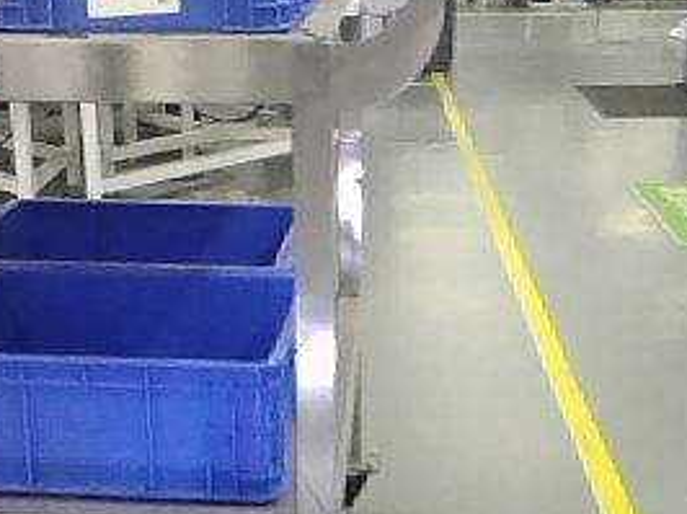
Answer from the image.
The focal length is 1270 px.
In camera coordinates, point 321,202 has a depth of four feet.
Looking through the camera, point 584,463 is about eight feet away.
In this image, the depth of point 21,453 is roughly four feet.
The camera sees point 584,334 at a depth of ten feet.
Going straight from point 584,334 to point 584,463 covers two feet.
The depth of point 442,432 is eight feet.
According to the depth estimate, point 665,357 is nine feet from the camera.
